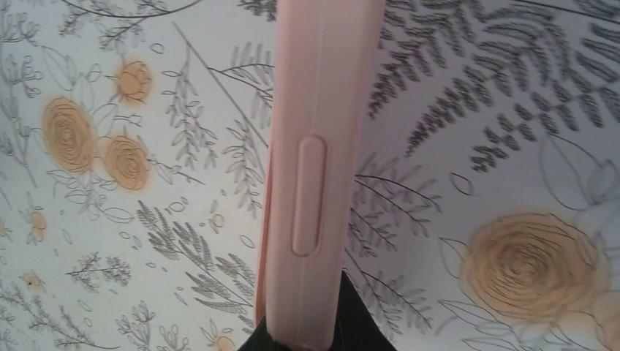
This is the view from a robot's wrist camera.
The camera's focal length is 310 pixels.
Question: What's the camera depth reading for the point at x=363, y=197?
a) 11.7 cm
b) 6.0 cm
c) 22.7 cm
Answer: a)

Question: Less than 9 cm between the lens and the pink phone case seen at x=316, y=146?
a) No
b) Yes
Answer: b)

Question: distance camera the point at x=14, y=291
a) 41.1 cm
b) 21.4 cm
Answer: b)

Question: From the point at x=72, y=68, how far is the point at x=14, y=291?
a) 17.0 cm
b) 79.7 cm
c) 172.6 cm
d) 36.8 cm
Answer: a)

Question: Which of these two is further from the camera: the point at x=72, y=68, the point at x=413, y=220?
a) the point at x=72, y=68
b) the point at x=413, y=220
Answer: a)

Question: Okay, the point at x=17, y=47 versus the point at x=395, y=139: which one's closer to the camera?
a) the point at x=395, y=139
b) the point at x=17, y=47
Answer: a)

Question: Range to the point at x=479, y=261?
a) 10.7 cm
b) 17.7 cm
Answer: a)

